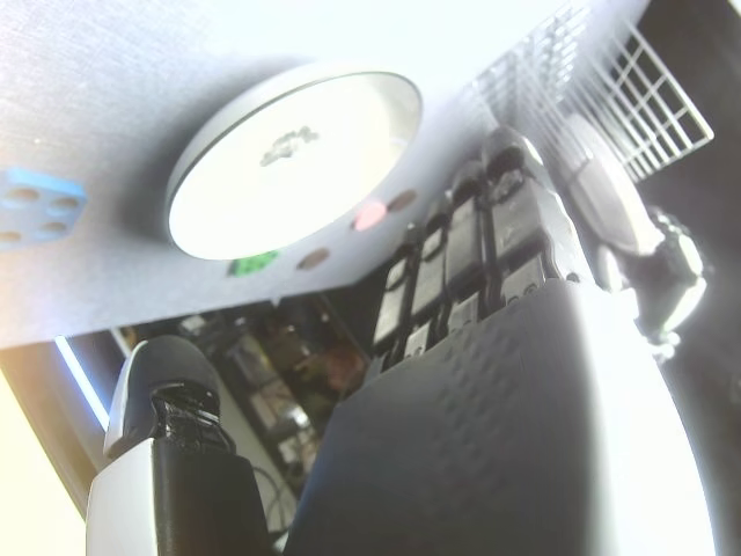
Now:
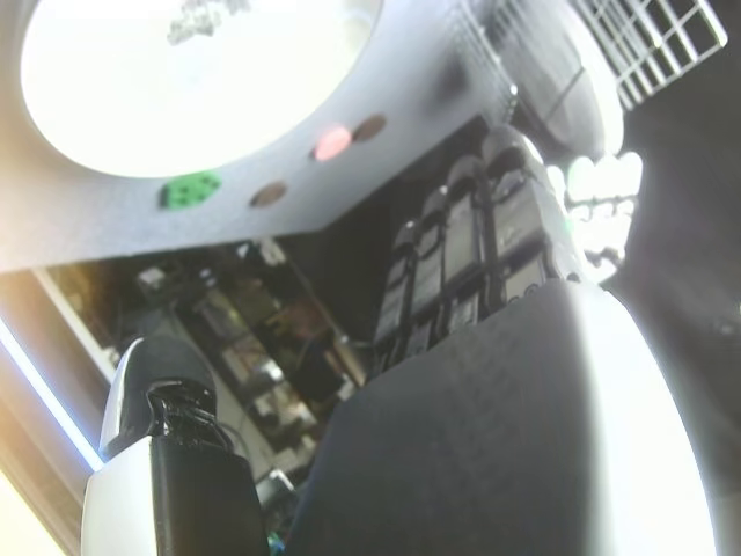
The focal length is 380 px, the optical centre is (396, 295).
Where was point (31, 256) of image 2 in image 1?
[125, 316]
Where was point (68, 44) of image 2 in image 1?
[200, 178]
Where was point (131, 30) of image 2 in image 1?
[238, 162]
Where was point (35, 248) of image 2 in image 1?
[130, 310]
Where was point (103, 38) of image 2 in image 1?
[220, 170]
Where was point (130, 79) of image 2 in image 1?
[231, 192]
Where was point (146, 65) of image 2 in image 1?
[243, 182]
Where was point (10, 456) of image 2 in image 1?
[78, 492]
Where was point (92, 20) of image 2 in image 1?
[216, 161]
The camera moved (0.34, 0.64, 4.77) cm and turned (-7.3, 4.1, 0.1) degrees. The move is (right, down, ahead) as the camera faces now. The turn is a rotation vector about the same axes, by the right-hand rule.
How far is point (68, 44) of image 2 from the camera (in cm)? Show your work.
In image 1: (200, 178)
Lens distortion: too large to triangulate
Depth ~ 13.3 cm
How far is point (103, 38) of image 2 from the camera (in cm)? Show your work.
In image 1: (220, 170)
Lens distortion: too large to triangulate
Depth ~ 14.6 cm
